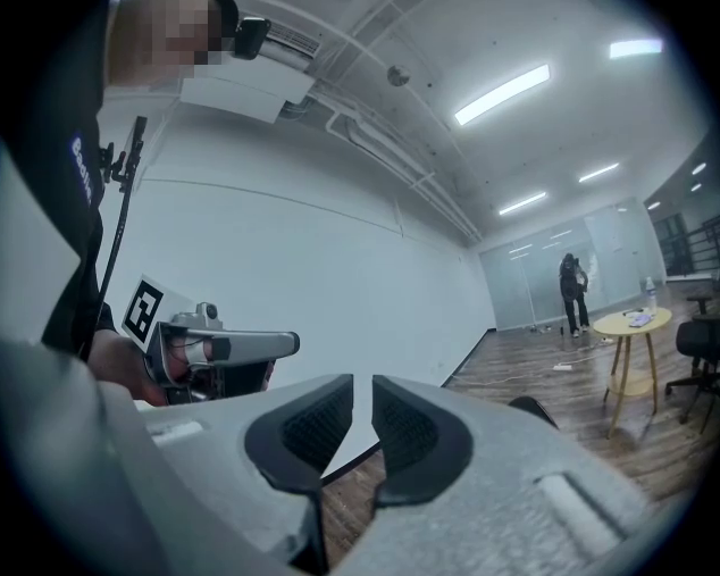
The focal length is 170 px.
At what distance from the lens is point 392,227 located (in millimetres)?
1953

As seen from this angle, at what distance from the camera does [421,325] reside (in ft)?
6.022

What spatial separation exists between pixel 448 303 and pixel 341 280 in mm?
1873

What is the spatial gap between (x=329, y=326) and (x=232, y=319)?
60.2cm

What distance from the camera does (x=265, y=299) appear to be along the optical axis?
3.056 ft

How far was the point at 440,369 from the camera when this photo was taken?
1.874 m

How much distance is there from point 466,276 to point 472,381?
231.5cm

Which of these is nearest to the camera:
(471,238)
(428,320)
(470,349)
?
(428,320)

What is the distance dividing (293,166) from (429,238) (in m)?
2.166

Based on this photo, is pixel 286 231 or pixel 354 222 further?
pixel 354 222

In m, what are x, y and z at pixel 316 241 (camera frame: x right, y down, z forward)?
(-0.326, -0.348, 1.245)

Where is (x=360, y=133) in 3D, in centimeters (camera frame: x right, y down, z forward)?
(0.0, -138.5, 124.4)

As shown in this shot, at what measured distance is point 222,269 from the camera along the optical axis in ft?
2.643

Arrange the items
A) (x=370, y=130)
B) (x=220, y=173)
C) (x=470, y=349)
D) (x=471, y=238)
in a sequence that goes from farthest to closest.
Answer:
(x=471, y=238) → (x=470, y=349) → (x=370, y=130) → (x=220, y=173)

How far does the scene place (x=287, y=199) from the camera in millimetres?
1163

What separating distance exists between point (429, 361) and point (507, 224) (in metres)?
4.181

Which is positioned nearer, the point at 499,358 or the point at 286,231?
the point at 286,231

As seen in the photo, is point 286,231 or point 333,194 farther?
point 333,194

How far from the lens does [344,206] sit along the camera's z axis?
1.533 meters

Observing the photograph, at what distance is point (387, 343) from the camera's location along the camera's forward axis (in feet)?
4.720

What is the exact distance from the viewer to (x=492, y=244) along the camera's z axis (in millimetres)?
3781

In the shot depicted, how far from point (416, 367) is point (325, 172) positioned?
2.134 metres

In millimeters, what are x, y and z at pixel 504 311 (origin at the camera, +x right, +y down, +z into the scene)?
(3648, 595, 3557)
